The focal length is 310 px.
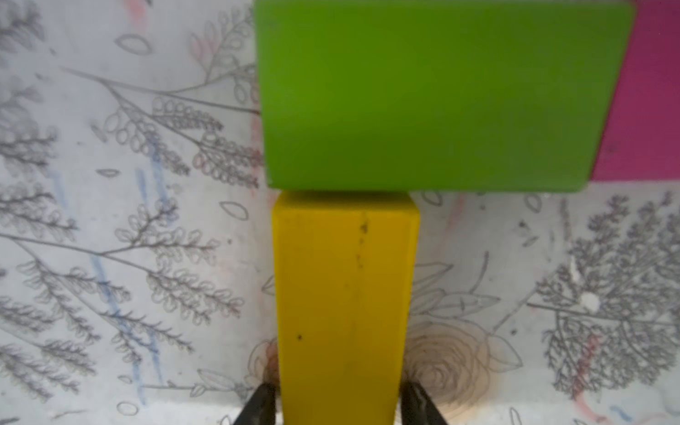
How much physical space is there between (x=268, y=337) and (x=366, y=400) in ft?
0.10

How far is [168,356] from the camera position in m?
0.09

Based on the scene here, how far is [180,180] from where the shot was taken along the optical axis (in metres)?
0.07

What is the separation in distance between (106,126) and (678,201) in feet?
0.45

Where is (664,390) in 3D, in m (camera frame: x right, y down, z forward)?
(0.103, 0.053, 0.096)

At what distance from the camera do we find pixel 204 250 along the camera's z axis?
0.08 m

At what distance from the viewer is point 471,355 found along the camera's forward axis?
9.0cm

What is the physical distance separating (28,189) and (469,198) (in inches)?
4.14

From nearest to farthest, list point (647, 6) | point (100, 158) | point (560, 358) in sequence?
point (647, 6) → point (100, 158) → point (560, 358)

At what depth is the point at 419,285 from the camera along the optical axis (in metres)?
0.08

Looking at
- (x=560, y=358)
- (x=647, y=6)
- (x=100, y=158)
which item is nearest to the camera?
(x=647, y=6)

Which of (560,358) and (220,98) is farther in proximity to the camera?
(560,358)

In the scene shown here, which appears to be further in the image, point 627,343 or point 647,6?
point 627,343

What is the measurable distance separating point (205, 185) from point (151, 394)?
68mm

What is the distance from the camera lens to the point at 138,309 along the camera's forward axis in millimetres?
84

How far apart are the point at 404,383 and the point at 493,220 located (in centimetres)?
5.3

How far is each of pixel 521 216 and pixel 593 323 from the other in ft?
0.14

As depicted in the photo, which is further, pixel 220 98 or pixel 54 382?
pixel 54 382

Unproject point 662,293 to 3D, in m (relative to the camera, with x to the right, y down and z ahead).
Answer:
(0.089, 0.021, 0.084)

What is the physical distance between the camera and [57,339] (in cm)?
8.6

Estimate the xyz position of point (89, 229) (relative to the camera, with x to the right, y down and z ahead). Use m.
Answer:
(-0.062, 0.004, 0.076)

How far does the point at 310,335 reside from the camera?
6.9 cm

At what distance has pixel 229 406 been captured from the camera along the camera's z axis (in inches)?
3.75
